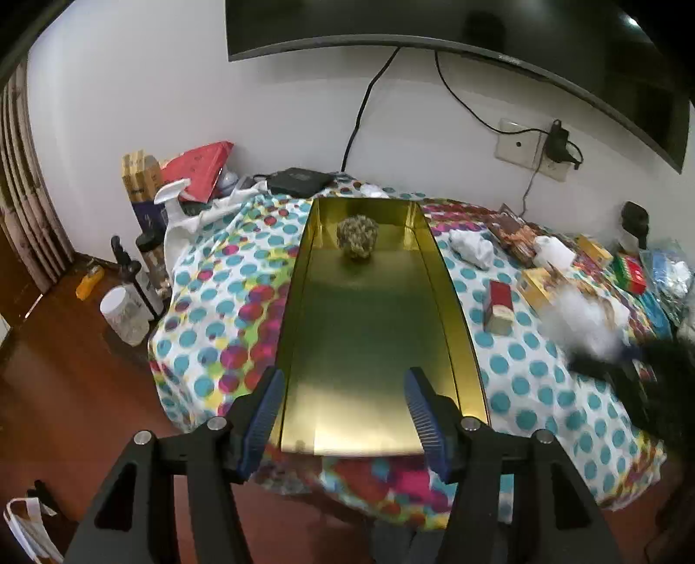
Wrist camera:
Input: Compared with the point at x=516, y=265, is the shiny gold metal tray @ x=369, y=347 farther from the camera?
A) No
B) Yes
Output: A) No
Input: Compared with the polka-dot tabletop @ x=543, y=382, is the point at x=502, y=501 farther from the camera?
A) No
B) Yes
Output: A) No
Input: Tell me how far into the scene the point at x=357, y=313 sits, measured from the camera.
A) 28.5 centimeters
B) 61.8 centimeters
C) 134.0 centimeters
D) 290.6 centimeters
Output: A) 28.5 centimeters
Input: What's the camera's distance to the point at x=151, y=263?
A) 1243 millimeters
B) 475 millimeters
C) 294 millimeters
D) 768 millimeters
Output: B) 475 millimeters
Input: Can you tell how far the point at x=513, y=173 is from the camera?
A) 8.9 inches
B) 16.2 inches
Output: B) 16.2 inches
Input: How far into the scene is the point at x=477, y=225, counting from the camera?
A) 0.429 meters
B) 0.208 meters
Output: A) 0.429 meters
